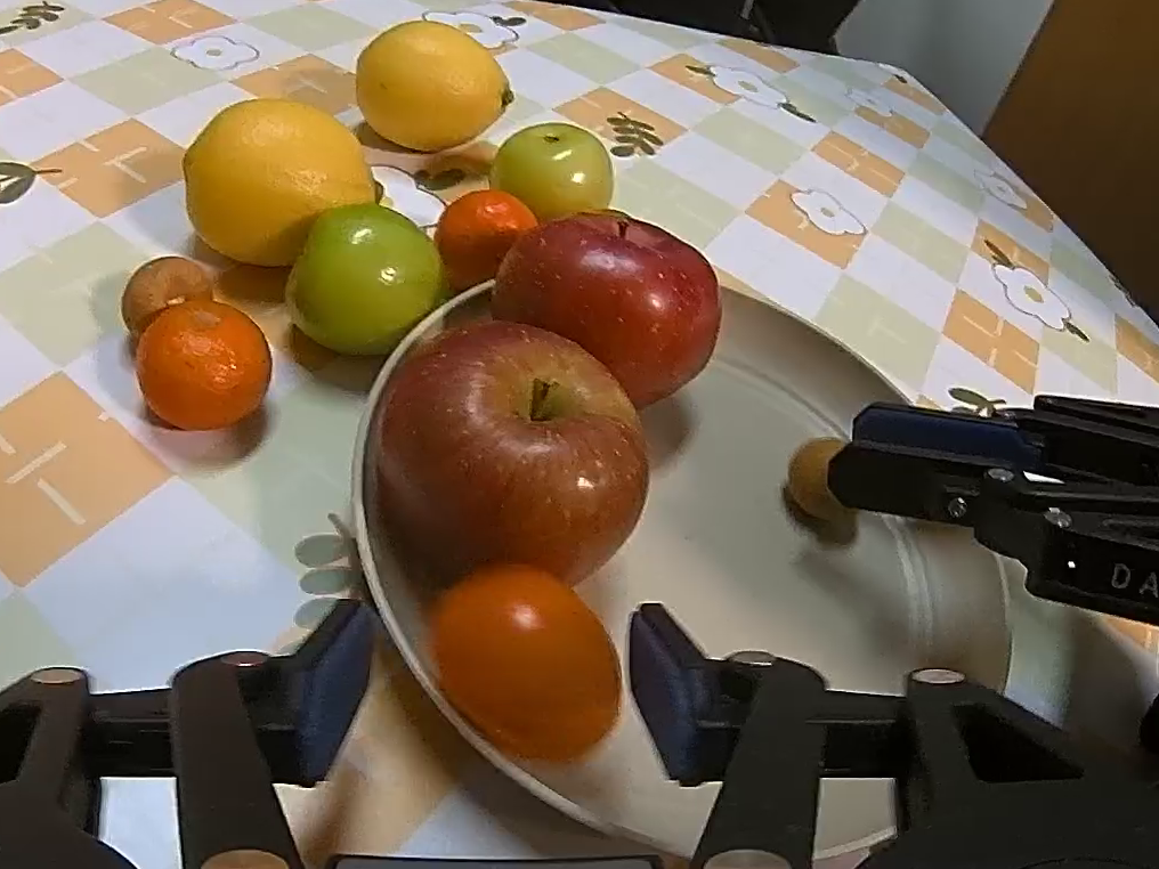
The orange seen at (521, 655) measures 1.6 in across.
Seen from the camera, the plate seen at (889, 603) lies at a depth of 9.5 in.
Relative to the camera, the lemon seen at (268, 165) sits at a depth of 10.0 in.
